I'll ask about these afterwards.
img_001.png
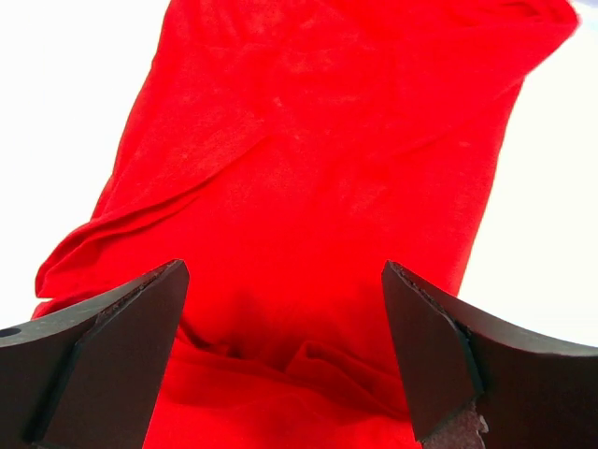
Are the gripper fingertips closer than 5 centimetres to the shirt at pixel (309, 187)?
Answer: No.
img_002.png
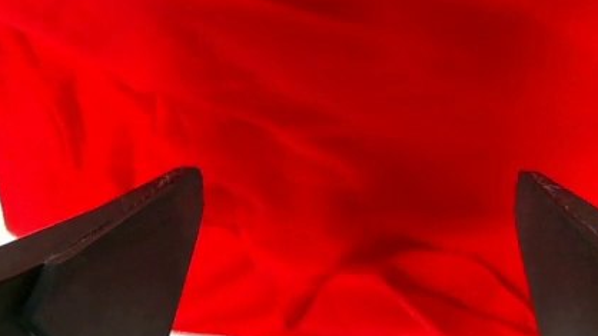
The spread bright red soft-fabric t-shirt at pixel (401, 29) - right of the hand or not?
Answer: Yes.
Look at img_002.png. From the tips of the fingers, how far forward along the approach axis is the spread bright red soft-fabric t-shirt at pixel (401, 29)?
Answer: 4.7 centimetres.
